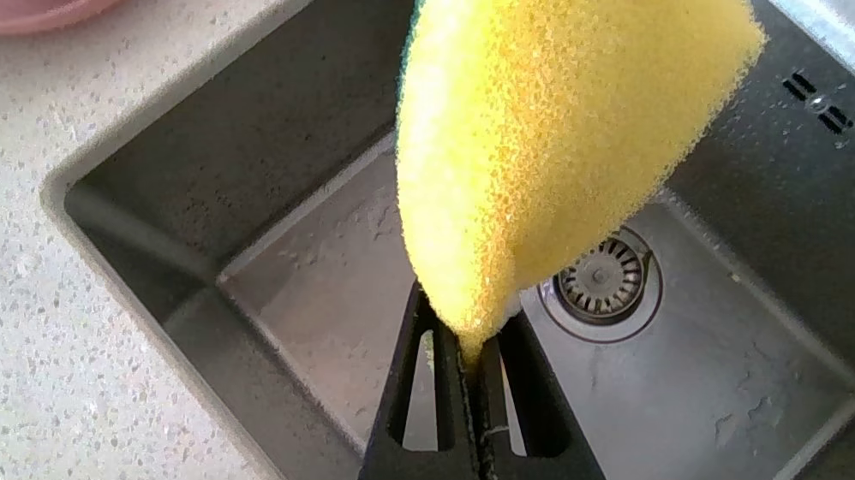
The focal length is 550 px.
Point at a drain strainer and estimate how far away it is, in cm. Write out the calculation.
Location: (598, 283)
Edges: (569, 311), (640, 258)
Span in the image = √((640 − 569)² + (311 − 258)²) = 89 px
Real span ≈ 8.8 cm
Depth = focal length × real span / span in the image = 550 × 8.8 / 89 = 54.4 cm
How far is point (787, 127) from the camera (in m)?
0.393
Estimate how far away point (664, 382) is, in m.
0.508
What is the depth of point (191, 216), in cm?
42.6
